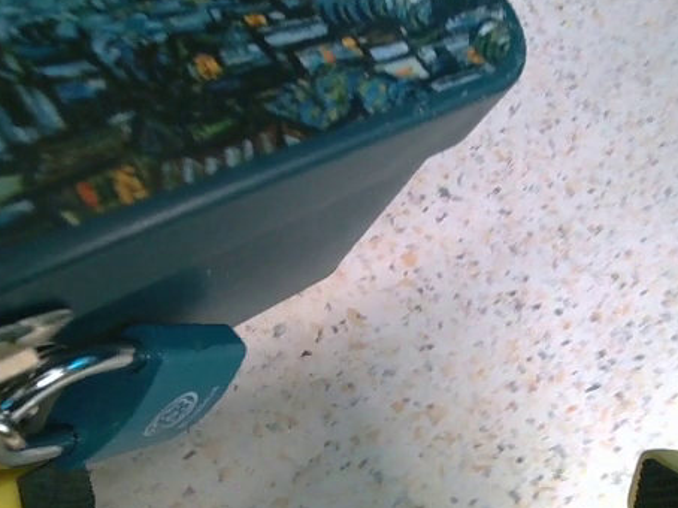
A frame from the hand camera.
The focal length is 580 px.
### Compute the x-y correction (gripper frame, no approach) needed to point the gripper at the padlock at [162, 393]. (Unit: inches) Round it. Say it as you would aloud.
one inch to the left, one inch up

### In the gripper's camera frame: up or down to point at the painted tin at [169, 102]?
up

